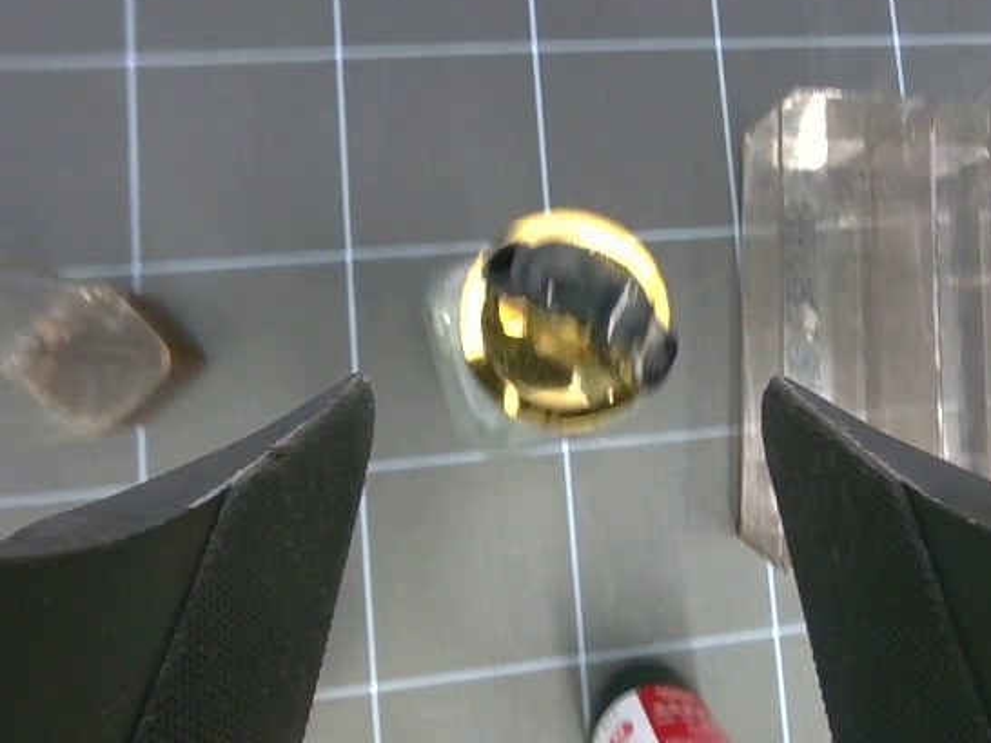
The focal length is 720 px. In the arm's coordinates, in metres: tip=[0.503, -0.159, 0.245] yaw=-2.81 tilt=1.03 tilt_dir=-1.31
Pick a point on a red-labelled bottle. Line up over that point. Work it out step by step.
Red-labelled bottle: pixel (647, 705)
Spot straight below the gripper: (519, 409)
Error right in the picture ~ 0.058 m
Error up in the picture ~ -0.134 m
Picture right, in the arm's axes = (cos(yaw), sin(yaw)) = (cos(-2.81), sin(-2.81)) = (-0.946, -0.326)
Picture up, in the arm's axes = (-sin(yaw), cos(yaw)) = (0.326, -0.946)
Move = error right * picture right + error up * picture up = 0.058 * (-0.946, -0.326) + (-0.134) * (0.326, -0.946) = (-0.099, 0.108) m
Goal = tip + move = (0.503, -0.159) + (-0.099, 0.108) = (0.404, -0.051) m
Distance to move = sqrt((-0.099)**2 + 0.108**2) = 0.147 m
Already lined up (within 0.02 m)? 0.147 >= 0.02, so no
